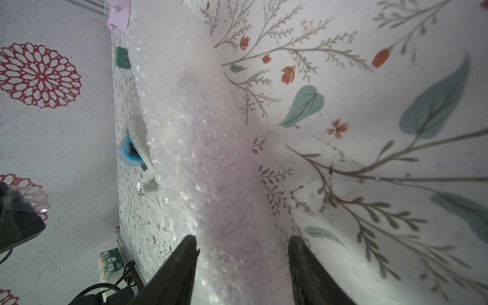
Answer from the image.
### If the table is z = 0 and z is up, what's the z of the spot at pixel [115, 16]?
25 millimetres.

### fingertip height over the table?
48 millimetres.

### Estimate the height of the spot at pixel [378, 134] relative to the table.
0 millimetres.

